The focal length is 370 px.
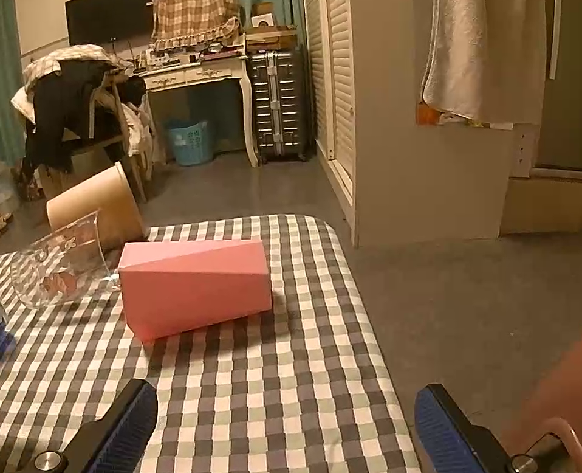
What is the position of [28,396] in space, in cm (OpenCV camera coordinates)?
(-18.2, 10.3, 19.4)

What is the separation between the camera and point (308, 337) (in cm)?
23.8

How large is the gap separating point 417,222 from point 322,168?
98.6 centimetres

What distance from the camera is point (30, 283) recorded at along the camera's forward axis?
255 millimetres

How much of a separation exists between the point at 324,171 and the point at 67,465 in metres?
2.147

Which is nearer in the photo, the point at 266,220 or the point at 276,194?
the point at 266,220

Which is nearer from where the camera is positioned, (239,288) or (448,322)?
(239,288)

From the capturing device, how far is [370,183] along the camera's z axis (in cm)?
124.0

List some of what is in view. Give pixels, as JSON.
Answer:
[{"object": "glass cup", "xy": [63, 268]}]

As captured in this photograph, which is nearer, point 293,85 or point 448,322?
point 448,322

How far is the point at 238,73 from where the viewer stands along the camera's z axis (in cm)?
207.9

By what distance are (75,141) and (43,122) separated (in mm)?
210

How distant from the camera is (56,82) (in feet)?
4.279

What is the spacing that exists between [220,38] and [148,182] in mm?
1040

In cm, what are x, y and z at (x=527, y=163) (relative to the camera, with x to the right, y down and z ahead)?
(92.4, -31.6, 125.1)

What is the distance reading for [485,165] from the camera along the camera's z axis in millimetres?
1221

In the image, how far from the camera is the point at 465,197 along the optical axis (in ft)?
4.195

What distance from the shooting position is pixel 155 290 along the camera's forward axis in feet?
0.727
